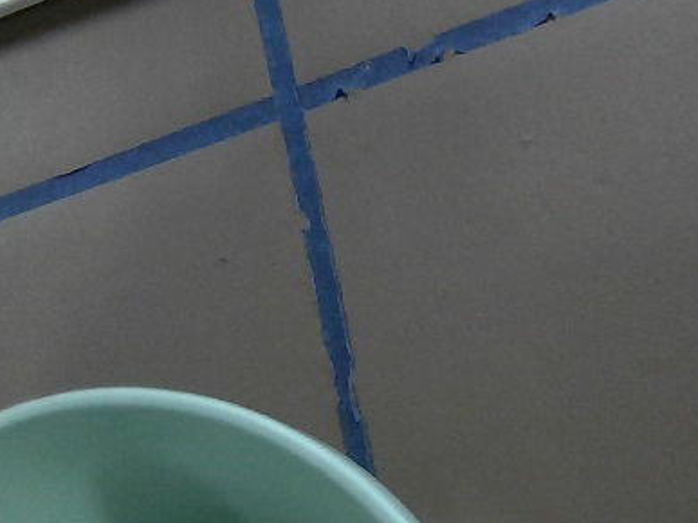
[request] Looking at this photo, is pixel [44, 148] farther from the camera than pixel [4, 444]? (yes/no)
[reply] Yes
